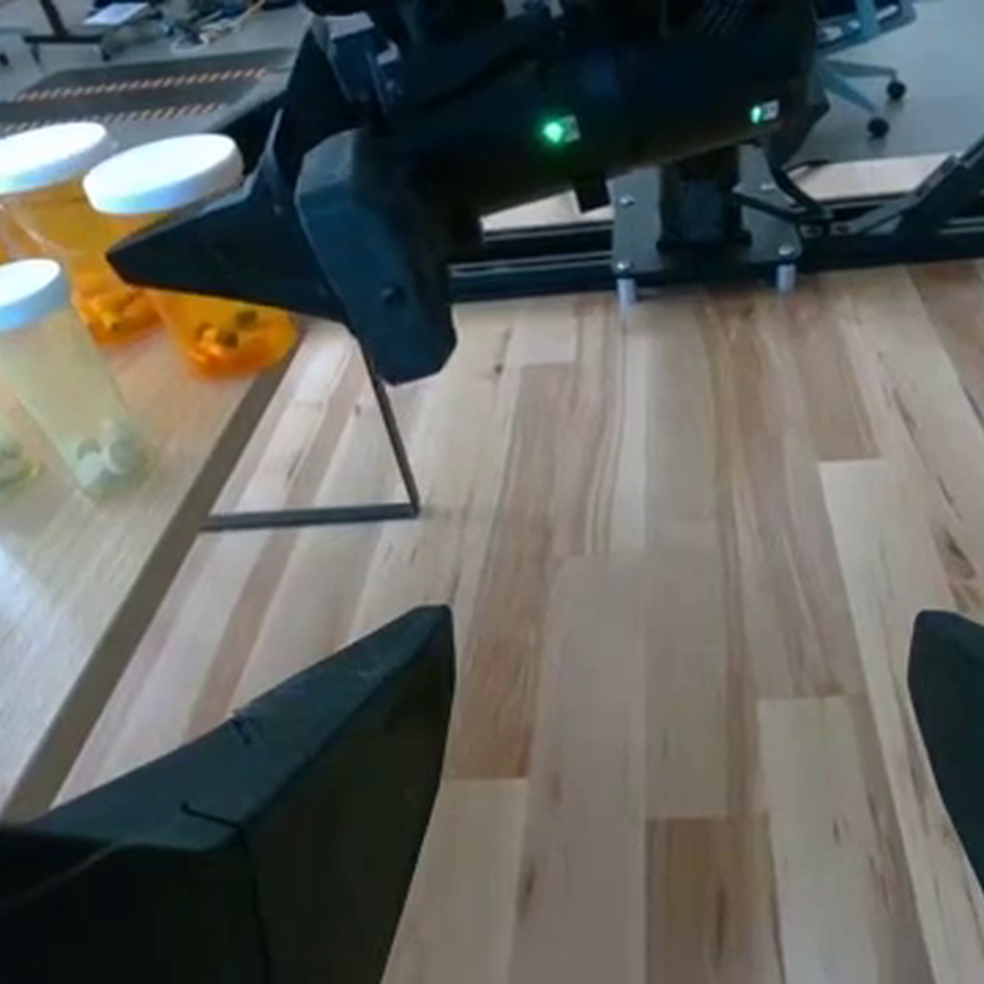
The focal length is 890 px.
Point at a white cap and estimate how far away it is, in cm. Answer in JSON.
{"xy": [173, 173], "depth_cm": 25.2}
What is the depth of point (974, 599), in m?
0.37
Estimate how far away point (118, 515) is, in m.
0.24
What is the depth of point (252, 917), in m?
0.06
